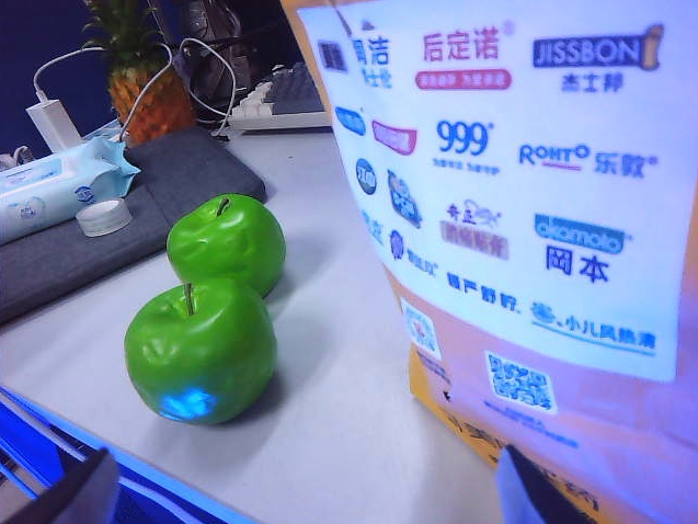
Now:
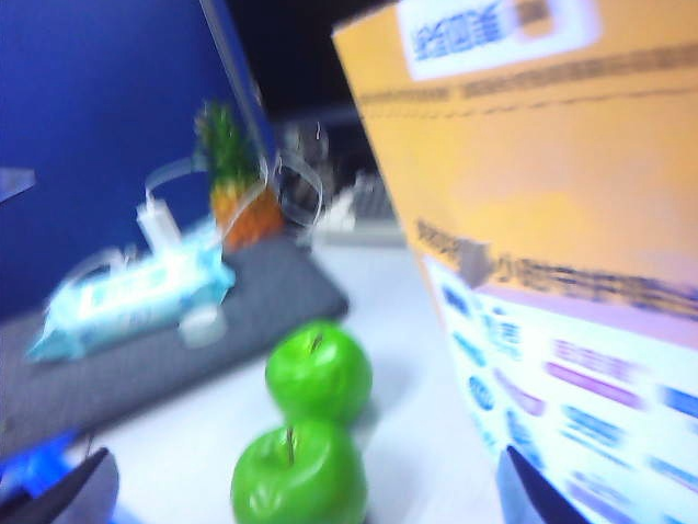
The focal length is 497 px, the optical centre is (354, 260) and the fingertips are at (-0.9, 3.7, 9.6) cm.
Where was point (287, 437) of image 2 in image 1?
[186, 291]
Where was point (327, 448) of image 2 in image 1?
[228, 299]
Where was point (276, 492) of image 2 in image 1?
[172, 340]
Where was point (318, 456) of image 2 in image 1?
[219, 307]
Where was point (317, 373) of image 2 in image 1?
[222, 236]
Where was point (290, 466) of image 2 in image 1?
[189, 317]
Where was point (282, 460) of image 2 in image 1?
[180, 313]
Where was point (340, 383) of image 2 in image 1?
[248, 246]
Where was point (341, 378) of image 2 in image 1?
[249, 241]
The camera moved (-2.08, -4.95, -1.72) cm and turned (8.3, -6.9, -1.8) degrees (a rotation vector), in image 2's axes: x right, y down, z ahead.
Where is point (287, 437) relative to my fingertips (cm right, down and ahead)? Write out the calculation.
Match in image 1: (186, 291)
Lens distortion: small
Without the rotation = (186, 291) rotated by (-8.3, 6.9, 1.8) degrees = (246, 358)
Shift in y = 358 − 437 = -79 px
Pixels from centre = 358 − 260 = 98 px
Depth = (focal length × move down − pixels from centre × move ahead) ÷ shift = (497 × (-4.95) − 98 × (-1.72)) ÷ (-79) = (-2460.15 − (-168.56)) ÷ (-79) = -2291.59 ÷ (-79) = 29.0 cm
Right of the camera = (x − centre x) × depth ÷ focal length = (287 − 354) × 29.0 ÷ 497 = -3.9 cm
Down from the camera = (y − centre y) × depth ÷ focal length = (437 − 260) × 29.0 ÷ 497 = 10.3 cm
Offset = (right, down, depth) − fingertips = (-3.9, 10.3, 29.0) − (-0.9, 3.7, 9.6) = (-3.0, 6.6, 19.4) cm
Between the fingers? no
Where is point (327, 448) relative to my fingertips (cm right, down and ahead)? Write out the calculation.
Match in image 1: (228, 299)
Lens distortion: small
Without the rotation = (228, 299) rotated by (-8.3, 6.9, 1.8) degrees = (286, 368)
Shift in y = 368 − 448 = -80 px
Pixels from centre = 368 − 260 = 108 px
Depth = (focal length × move down − pixels from centre × move ahead) ÷ shift = (497 × (-4.95) − 108 × (-1.72)) ÷ (-80) = (-2460.15 − (-185.76)) ÷ (-80) = -2274.39 ÷ (-80) = 28.4 cm
Right of the camera = (x − centre x) × depth ÷ focal length = (327 − 354) × 28.4 ÷ 497 = -1.5 cm
Down from the camera = (y − centre y) × depth ÷ focal length = (448 − 260) × 28.4 ÷ 497 = 10.7 cm
Offset = (right, down, depth) − fingertips = (-1.5, 10.7, 28.4) − (-0.9, 3.7, 9.6) = (-0.6, 7.0, 18.8) cm
Between the fingers? no
